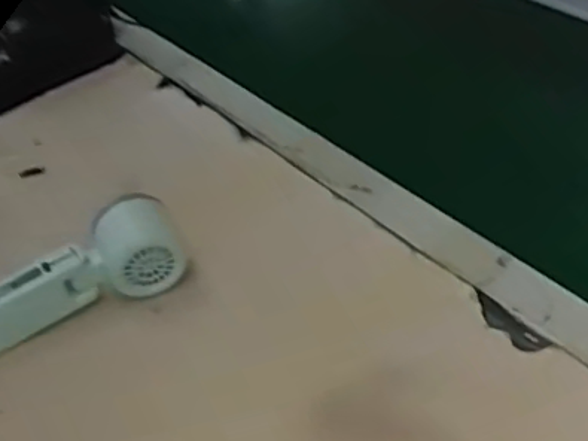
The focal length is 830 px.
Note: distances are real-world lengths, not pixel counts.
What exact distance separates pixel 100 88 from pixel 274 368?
17.93 inches

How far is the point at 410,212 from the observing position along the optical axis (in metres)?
0.63

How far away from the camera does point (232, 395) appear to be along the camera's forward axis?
0.53 meters

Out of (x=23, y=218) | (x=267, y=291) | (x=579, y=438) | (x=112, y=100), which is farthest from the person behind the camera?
(x=112, y=100)

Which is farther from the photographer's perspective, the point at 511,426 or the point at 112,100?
the point at 112,100

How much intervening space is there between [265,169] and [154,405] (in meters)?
0.26

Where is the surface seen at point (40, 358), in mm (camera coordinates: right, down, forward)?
(-177, 96, 584)

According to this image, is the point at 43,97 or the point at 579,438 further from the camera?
the point at 43,97

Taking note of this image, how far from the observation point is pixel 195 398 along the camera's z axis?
52.9cm

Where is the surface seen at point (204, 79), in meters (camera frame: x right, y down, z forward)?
(-0.089, -0.141, 0.834)

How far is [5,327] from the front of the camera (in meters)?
0.59

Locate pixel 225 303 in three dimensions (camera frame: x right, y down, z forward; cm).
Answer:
(-4.9, 5.9, 59.1)

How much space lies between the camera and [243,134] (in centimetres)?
74.5

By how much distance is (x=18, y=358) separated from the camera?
0.59m

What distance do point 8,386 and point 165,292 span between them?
4.95 inches

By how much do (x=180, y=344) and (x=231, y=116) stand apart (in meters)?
0.26

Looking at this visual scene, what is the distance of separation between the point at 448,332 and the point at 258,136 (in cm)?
27.4

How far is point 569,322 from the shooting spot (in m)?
0.53

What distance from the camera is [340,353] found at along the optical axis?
0.53m

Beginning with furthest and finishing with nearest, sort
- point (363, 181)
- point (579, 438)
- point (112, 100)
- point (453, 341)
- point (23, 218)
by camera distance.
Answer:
1. point (112, 100)
2. point (23, 218)
3. point (363, 181)
4. point (453, 341)
5. point (579, 438)

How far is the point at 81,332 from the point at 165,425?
11.7 cm

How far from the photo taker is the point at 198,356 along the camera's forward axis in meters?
0.55

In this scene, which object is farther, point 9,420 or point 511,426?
point 9,420
